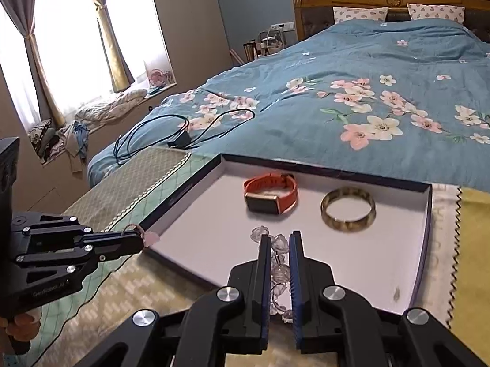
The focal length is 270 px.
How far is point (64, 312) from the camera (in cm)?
22.1
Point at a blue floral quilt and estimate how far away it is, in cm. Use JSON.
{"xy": [420, 100], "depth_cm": 71.9}
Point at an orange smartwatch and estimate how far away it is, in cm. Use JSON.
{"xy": [265, 204], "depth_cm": 31.1}
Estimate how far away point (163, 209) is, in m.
0.32
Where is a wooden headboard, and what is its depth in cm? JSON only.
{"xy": [311, 6], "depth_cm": 201.0}
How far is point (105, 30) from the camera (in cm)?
185.5
